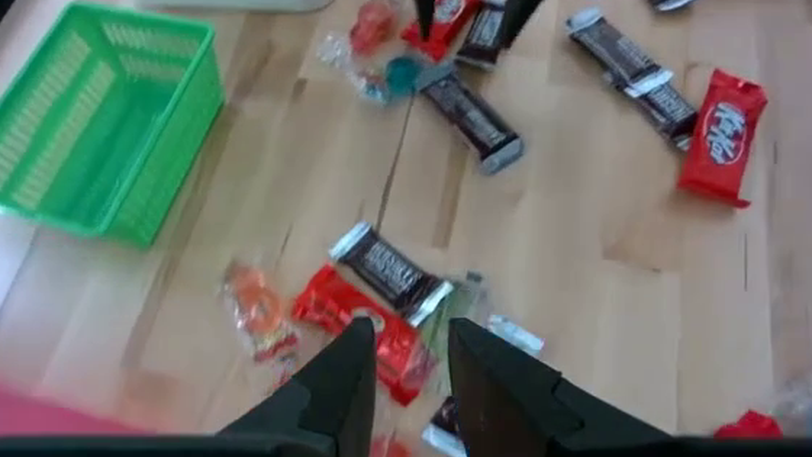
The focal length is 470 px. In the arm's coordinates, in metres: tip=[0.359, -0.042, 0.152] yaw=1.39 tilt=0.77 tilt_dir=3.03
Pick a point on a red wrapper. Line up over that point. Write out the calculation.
Red wrapper: pixel (734, 103)
Going straight down, the gripper lands at: (408, 407)
Gap right in the picture: about 0.204 m
Gap up in the picture: about 0.173 m
Picture right, in the arm's axes = (cos(yaw), sin(yaw)) = (cos(1.39), sin(1.39)) = (0.180, 0.984)
Picture up, in the arm's axes = (-sin(yaw), cos(yaw)) = (-0.984, 0.180)
Move = gap right * picture right + gap up * picture up = 0.204 * (0.180, 0.984) + 0.173 * (-0.984, 0.180) = (-0.134, 0.232) m
New position = tip + move = (0.359, -0.042) + (-0.134, 0.232) = (0.225, 0.190) m
Distance to move = sqrt((-0.134)^2 + 0.232^2) = 0.268 m
Lined up to begin with (within 0.02 m)? 0.268 >= 0.02, so no
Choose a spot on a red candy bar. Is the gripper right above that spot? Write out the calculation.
Red candy bar: pixel (331, 302)
Going straight down, the gripper lands at: (408, 407)
Gap right in the picture: about -0.041 m
Gap up in the picture: about 0.056 m
Picture right, in the arm's axes = (cos(yaw), sin(yaw)) = (cos(1.39), sin(1.39)) = (0.180, 0.984)
Picture up, in the arm's axes = (-sin(yaw), cos(yaw)) = (-0.984, 0.180)
Move = gap right * picture right + gap up * picture up = -0.041 * (0.180, 0.984) + 0.056 * (-0.984, 0.180) = (-0.062, -0.030) m
New position = tip + move = (0.359, -0.042) + (-0.062, -0.030) = (0.297, -0.072) m
Distance to move = sqrt((-0.062)^2 + (-0.030)^2) = 0.069 m
Lined up (within 0.02 m)? 0.069 >= 0.02, so no
